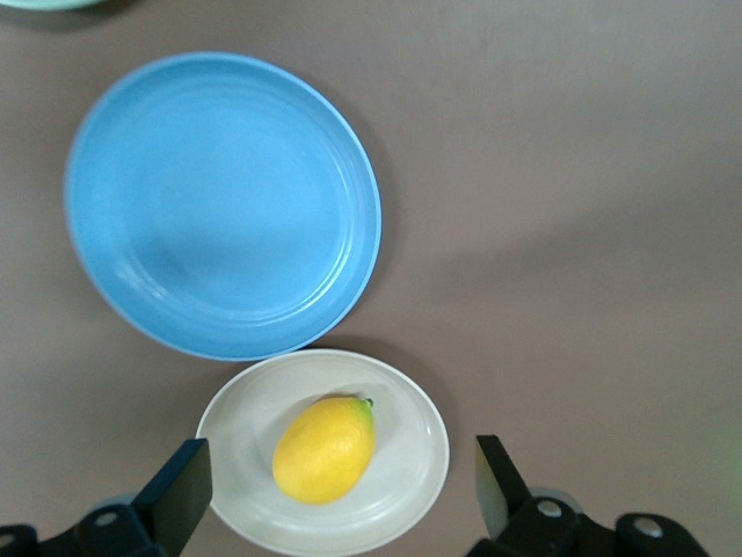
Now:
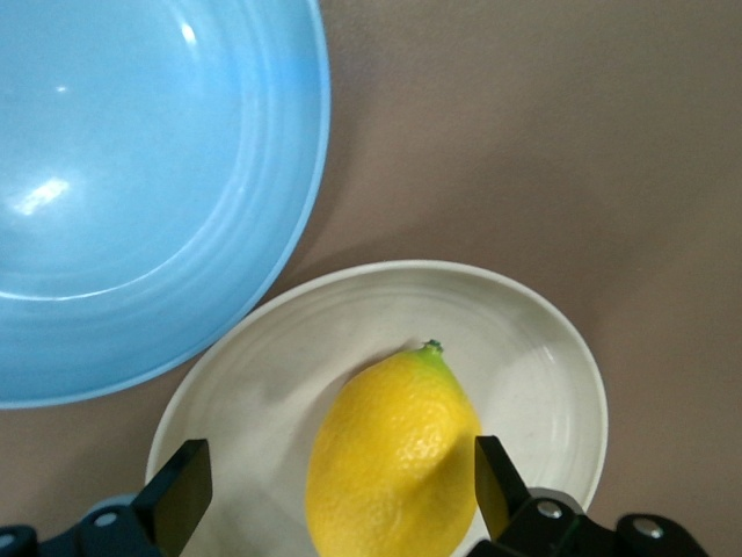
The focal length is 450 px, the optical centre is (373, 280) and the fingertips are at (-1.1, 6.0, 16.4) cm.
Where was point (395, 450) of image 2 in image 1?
[329, 441]
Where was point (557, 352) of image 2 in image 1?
[433, 432]
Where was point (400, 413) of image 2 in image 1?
[338, 426]
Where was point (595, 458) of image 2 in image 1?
[431, 496]
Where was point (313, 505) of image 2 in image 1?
[282, 449]
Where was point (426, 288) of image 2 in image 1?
[378, 371]
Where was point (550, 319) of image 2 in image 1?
[434, 416]
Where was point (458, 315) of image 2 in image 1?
[391, 390]
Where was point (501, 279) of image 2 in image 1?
[415, 386]
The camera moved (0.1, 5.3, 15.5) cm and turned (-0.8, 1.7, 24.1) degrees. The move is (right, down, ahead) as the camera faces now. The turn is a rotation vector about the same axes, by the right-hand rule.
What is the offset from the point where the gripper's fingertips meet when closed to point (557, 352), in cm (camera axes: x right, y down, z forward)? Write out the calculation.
Match in image 1: (433, 432)
Lens distortion: small
With the camera's turn undone = (433, 432) rotated by (0.8, -1.7, -24.1) degrees = (475, 390)
Parallax in x = 475 - 557 = -82 px
Pixels from centre = 475 - 373 = 102 px
Depth = (focal length * move right - pixels from centre * move ahead) / parallax = (450 * 0.1 - 102 * 15.5) / (-82) = (45 - 1581) / (-82) = -1536 / (-82) = 18.7 cm
Right of the camera = (x - centre x) * depth / focal length = (557 - 373) * 18.7 / 450 = 7.6 cm
Down from the camera = (y - centre y) * depth / focal length = (352 - 280) * 18.7 / 450 = 3.0 cm
From the fingertips = (right, down, depth) - fingertips = (7.6, 3.0, 18.7) - (-1.1, 6.0, 16.4) = (8.7, -3.0, 2.3) cm
Between the fingers? no
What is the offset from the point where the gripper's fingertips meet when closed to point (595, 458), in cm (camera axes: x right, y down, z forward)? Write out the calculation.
Match in image 1: (431, 496)
Lens distortion: small
With the camera's turn undone = (431, 496) rotated by (0.8, -1.7, -24.1) degrees = (498, 448)
Parallax in x = 498 - 595 = -97 px
Pixels from centre = 498 - 373 = 125 px
Depth = (focal length * move right - pixels from centre * move ahead) / parallax = (450 * 0.1 - 125 * 15.5) / (-97) = (45 - 1937.5) / (-97) = -1892.5 / (-97) = 19.5 cm
Right of the camera ~ 9.8 cm
Down from the camera ~ 7.9 cm
From the fingertips = (right, down, depth) - fingertips = (9.8, 7.9, 19.5) - (-1.1, 6.0, 16.4) = (10.9, 1.9, 3.1) cm
Between the fingers? no
